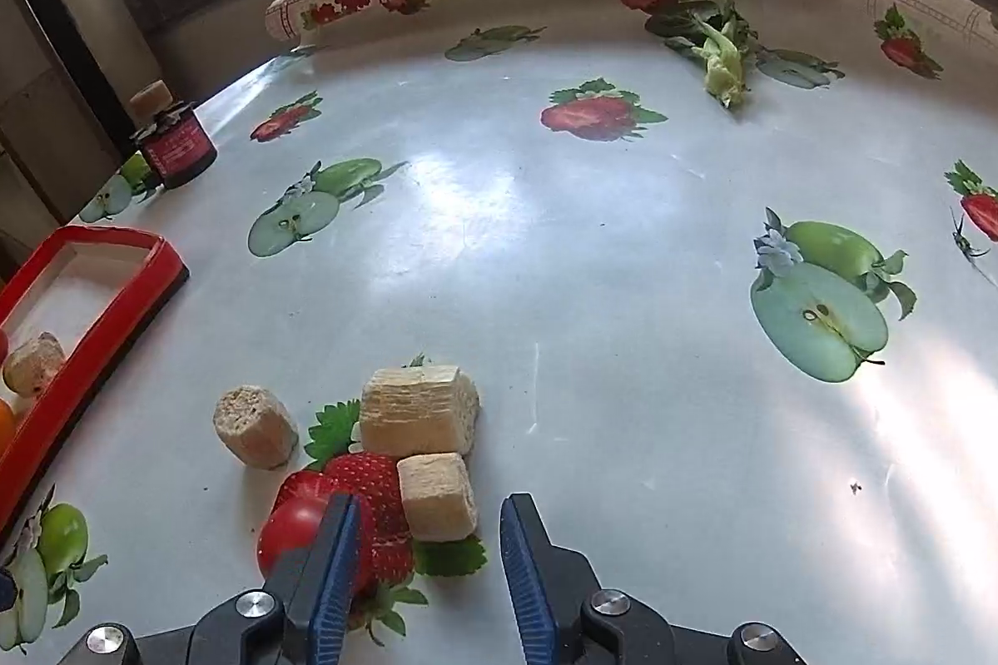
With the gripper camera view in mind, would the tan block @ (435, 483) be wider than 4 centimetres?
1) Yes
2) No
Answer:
2
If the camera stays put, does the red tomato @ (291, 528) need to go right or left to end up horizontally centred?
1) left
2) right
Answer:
2
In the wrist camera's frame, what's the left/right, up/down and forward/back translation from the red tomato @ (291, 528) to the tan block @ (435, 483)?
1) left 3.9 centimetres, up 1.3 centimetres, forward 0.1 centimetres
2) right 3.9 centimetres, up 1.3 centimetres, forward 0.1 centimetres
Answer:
2
